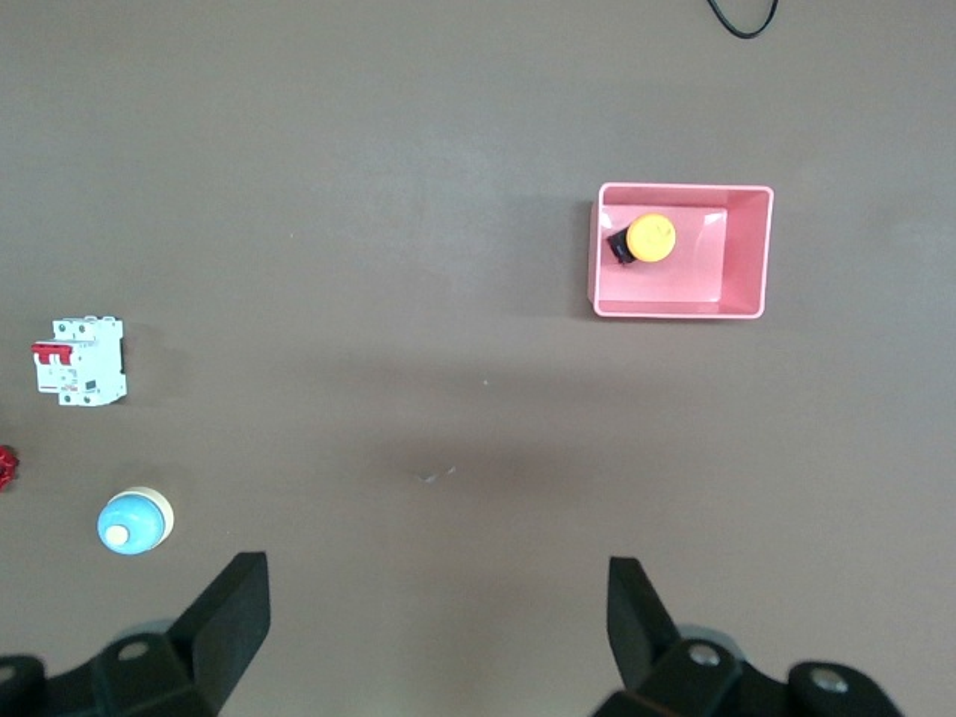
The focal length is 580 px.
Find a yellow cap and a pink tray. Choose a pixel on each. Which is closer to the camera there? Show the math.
Yellow cap: pixel (652, 235), depth ≈ 46.4 cm
Pink tray: pixel (711, 277), depth ≈ 54.9 cm
Depths: 46.4 < 54.9
Answer: yellow cap
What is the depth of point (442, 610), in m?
0.599
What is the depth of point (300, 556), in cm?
58.9
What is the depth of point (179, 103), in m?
0.521
